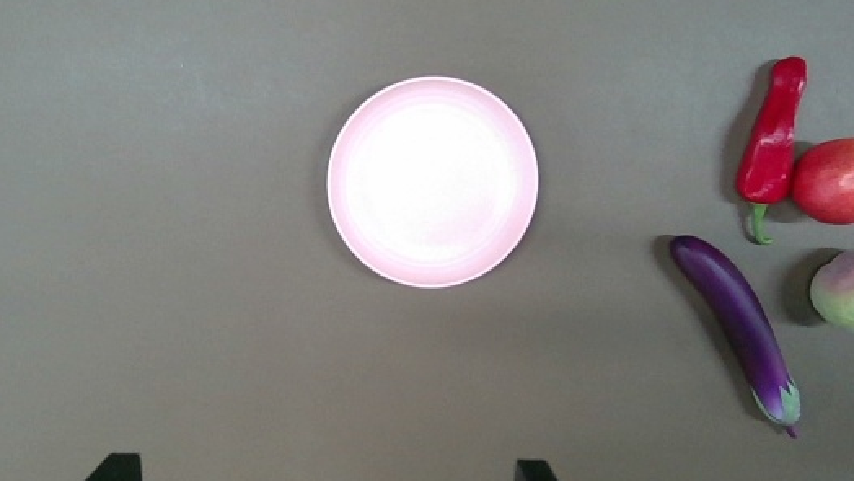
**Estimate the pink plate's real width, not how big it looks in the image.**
196 mm

